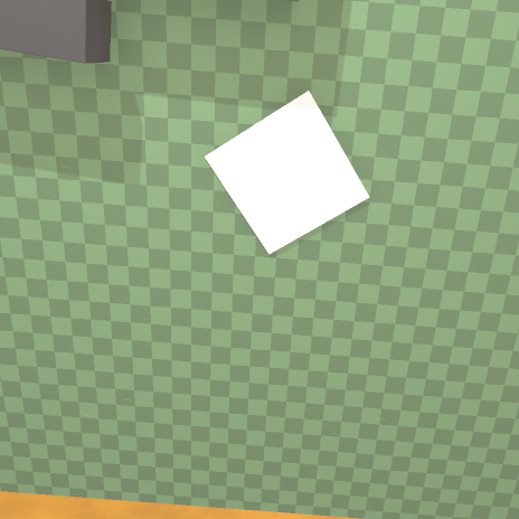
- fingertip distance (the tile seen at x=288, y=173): 31.4 cm
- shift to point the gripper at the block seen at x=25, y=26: 14.9 cm left; 6.0 cm up
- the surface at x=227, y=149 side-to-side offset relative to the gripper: 3.6 cm left
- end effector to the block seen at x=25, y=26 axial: 27.9 cm
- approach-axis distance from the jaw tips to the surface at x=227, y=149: 31.4 cm
